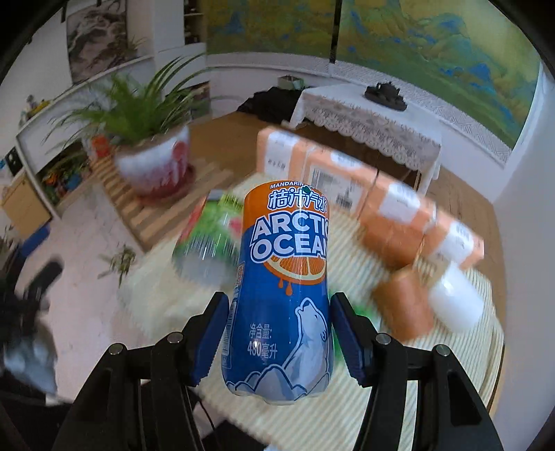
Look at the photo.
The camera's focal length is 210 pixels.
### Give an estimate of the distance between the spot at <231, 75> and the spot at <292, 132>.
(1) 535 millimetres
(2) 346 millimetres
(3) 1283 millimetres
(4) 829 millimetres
(3) 1283 millimetres

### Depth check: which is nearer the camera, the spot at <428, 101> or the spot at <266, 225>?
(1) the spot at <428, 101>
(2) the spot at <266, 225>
(2) the spot at <266, 225>

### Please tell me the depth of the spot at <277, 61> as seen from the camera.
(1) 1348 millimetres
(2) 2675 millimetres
(1) 1348 millimetres

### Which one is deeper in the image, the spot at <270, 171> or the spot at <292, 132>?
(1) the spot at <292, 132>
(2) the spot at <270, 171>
(1) the spot at <292, 132>

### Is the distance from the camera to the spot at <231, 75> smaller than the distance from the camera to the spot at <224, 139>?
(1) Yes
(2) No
(2) No

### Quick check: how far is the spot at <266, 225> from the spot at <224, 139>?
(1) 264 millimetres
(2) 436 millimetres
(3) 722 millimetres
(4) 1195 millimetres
(4) 1195 millimetres

